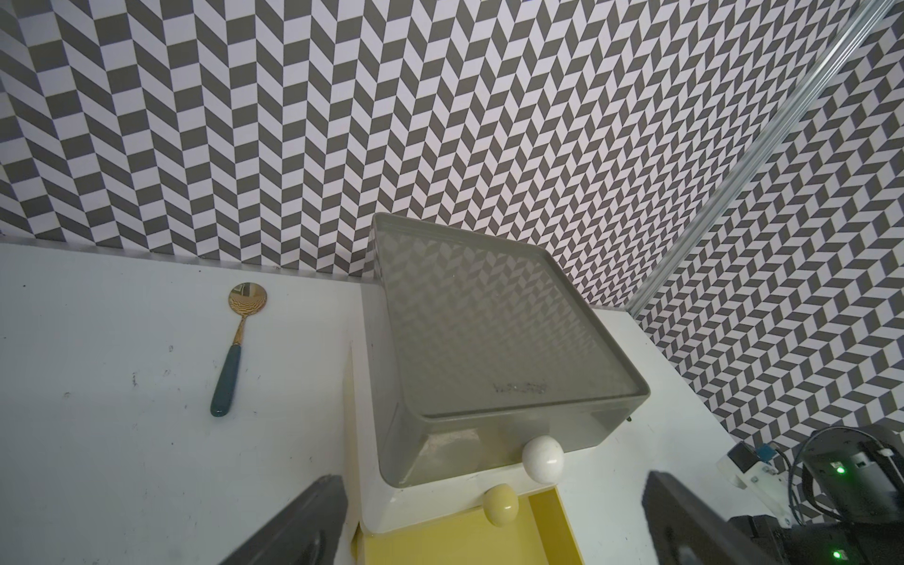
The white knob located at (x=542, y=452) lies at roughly 8 in from the camera.
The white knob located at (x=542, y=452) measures 1 in across.
